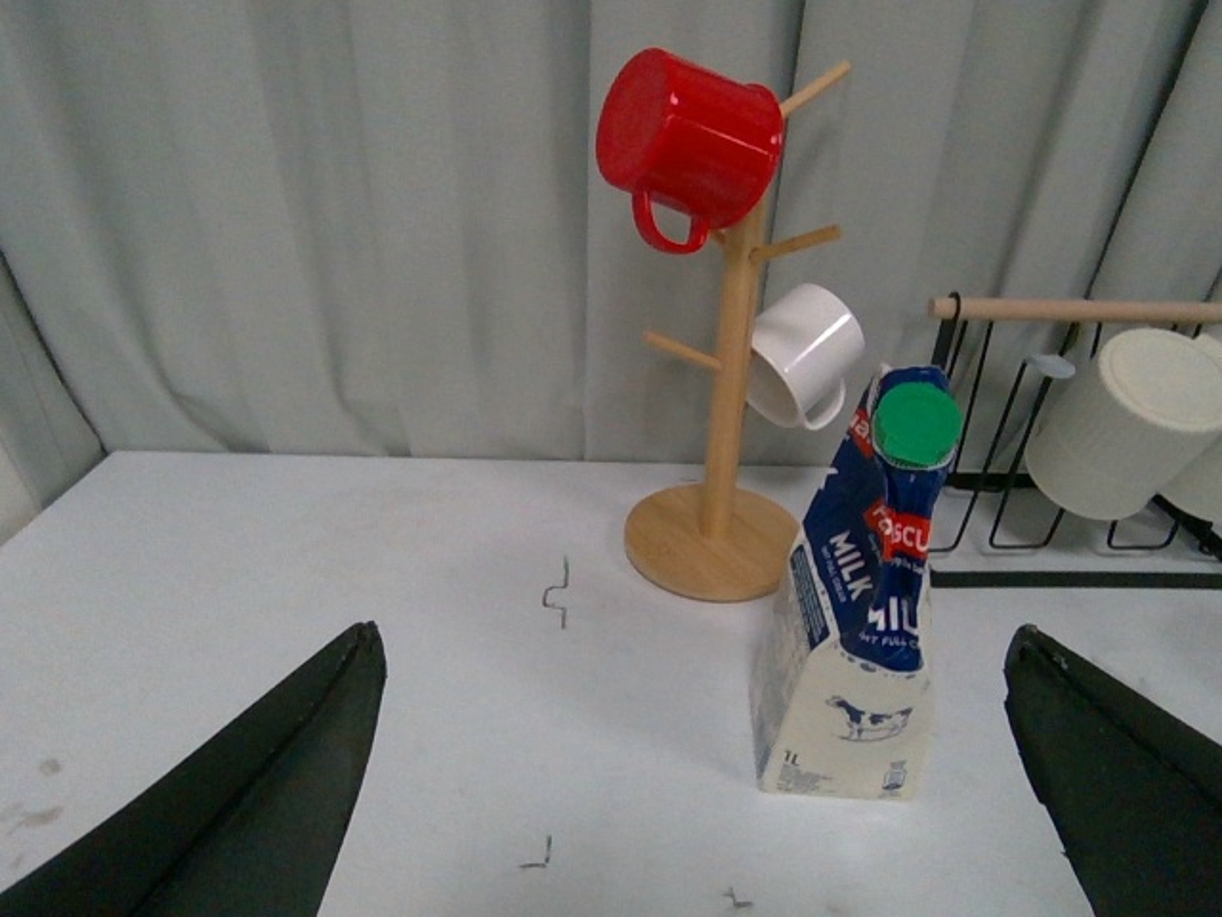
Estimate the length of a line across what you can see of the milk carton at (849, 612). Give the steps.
Physical size ≈ 19.9 cm
Edge pixels: (831, 795), (873, 379)
Apparent size = √((873 - 831)² + (795 - 379)²) = 418 px
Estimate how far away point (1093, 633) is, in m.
0.471
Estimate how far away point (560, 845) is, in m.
0.350
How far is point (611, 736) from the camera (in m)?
0.403
